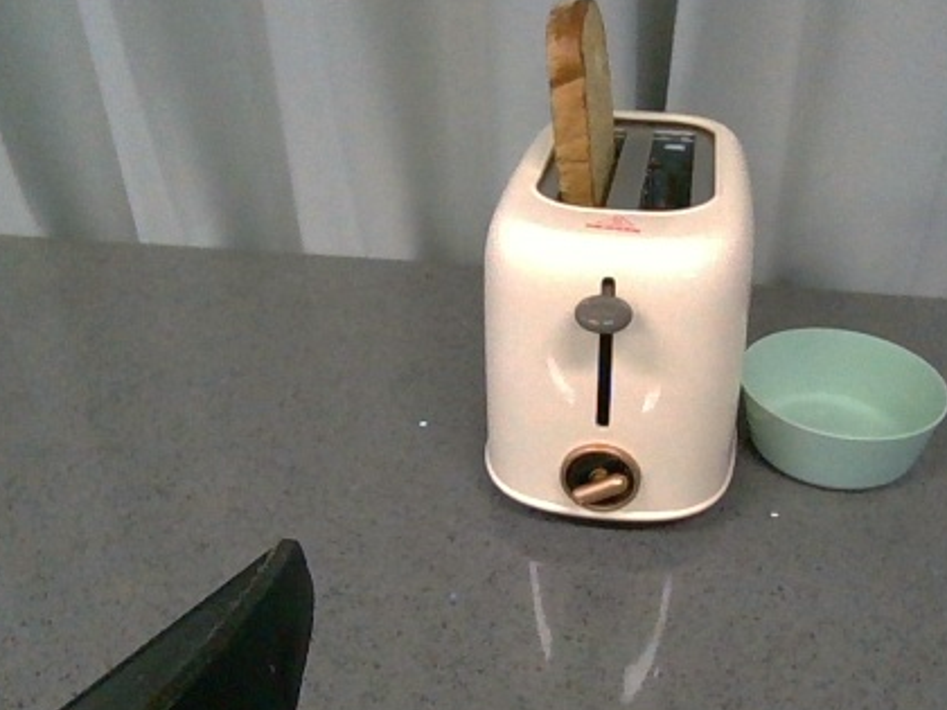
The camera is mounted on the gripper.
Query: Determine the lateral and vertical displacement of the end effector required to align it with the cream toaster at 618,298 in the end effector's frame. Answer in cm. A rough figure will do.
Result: right 1 / down 9
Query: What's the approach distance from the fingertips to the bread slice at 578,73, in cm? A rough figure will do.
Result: 35
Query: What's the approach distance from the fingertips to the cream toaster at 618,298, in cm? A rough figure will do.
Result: 27
